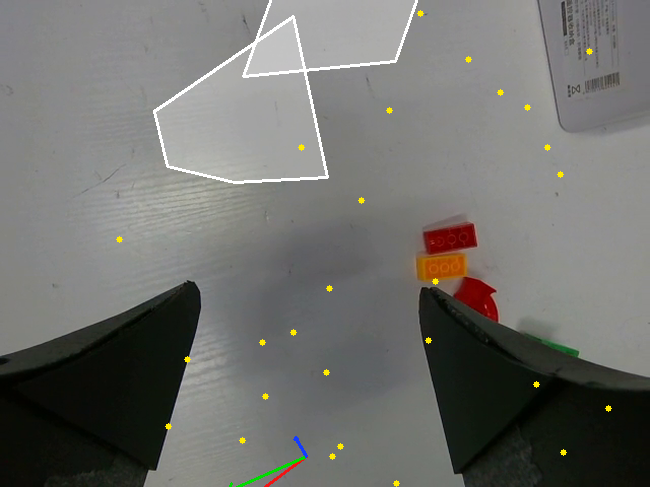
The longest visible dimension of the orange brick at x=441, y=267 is 3.6 centimetres.
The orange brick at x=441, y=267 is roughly 1.7 centimetres across.
